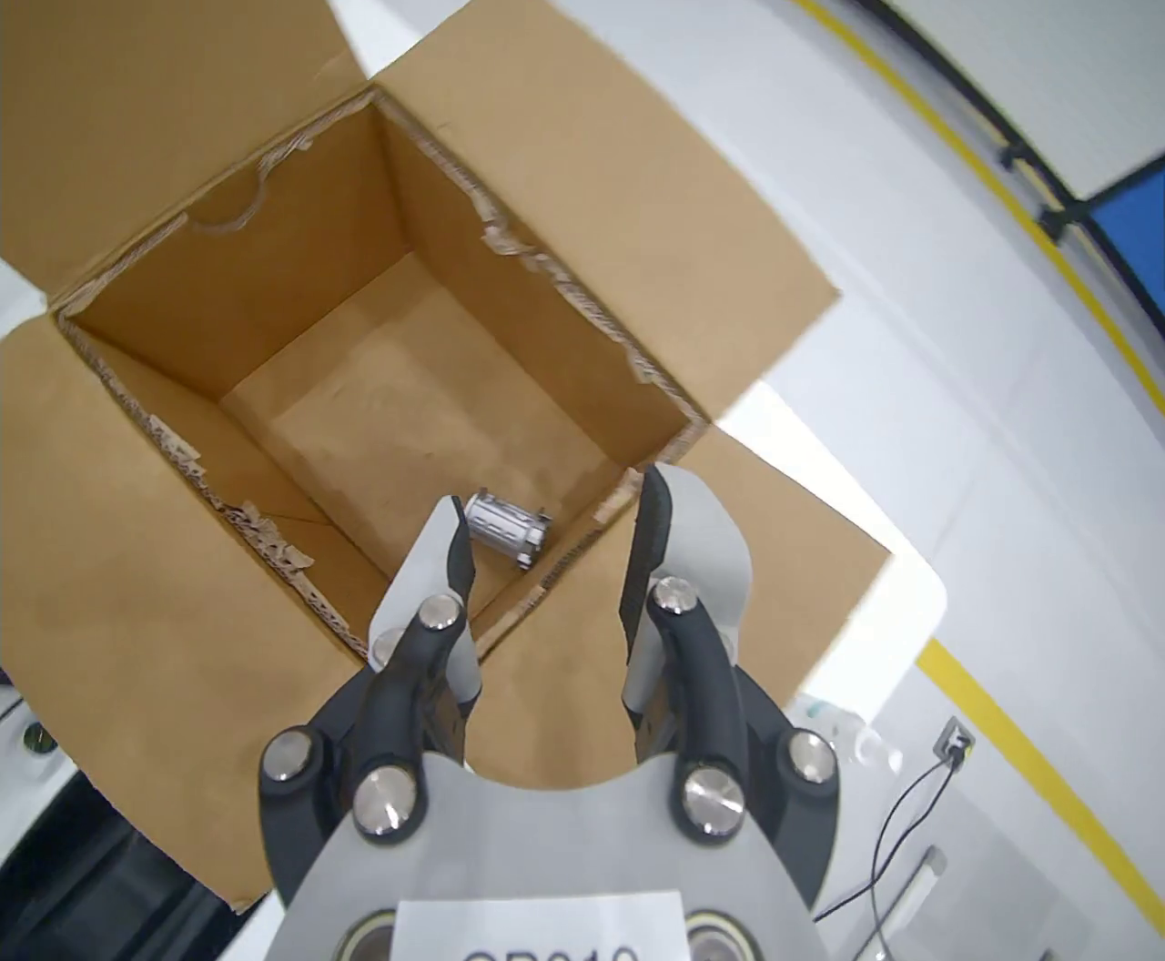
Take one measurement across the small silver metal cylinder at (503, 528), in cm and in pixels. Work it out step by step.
Actual span ≈ 3.8 cm
Opposite edges: (495, 550), (513, 504)
Apparent span = √((513 - 495)² + (550 - 504)²) = 49 px
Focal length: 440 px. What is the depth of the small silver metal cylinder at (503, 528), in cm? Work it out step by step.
Distance from the camera = focal length × actual span / apparent span = 440 × 3.8 / 49 = 34.1 cm
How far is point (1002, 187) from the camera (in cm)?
146.6
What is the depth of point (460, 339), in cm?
41.0
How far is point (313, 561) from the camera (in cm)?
26.1
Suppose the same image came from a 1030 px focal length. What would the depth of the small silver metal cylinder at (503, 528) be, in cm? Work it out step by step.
Distance from the camera = focal length × actual span / apparent span = 1030 × 3.8 / 49 = 79.9 cm
